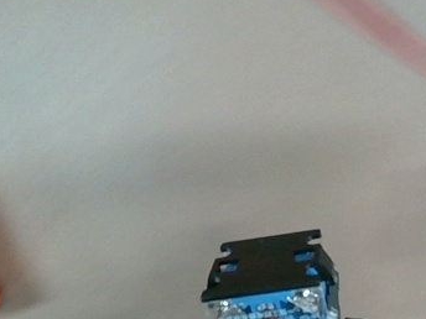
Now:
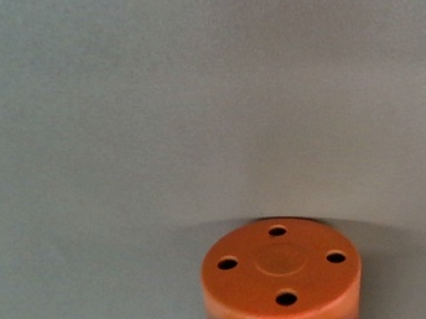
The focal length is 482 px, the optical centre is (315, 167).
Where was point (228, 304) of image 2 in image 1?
moved
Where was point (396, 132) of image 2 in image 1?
out of view
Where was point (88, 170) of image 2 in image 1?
out of view
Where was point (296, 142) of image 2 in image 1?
out of view
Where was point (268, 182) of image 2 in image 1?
out of view
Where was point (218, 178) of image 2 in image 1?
out of view
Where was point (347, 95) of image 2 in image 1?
out of view
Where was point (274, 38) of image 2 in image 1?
out of view
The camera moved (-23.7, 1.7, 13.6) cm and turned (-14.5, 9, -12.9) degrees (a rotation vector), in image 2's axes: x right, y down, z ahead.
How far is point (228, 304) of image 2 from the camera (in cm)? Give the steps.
In image 1: it moved, so can't triangulate
Depth by eye ≈ 12.0 cm
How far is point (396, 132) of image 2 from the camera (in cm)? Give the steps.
In image 1: out of view, so can't triangulate
Depth by eye ≈ 13.9 cm
